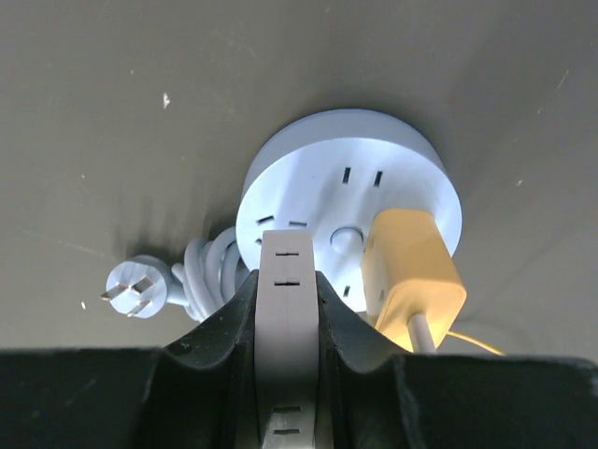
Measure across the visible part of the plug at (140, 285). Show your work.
True span ≈ 3.8 cm
Edges: (134, 256), (148, 317)
Span in pixels = √((148 − 134)² + (317 − 256)²) = 63 px
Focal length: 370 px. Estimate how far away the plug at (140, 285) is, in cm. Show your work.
Distance = focal length × true span ÷ span in pixels = 370 × 3.8 ÷ 63 = 22.3 cm
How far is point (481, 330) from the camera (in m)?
0.251
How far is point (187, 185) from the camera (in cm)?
19.1
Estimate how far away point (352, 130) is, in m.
0.141
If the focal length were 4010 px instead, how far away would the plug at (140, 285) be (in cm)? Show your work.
Distance = focal length × true span ÷ span in pixels = 4010 × 3.8 ÷ 63 = 241.9 cm
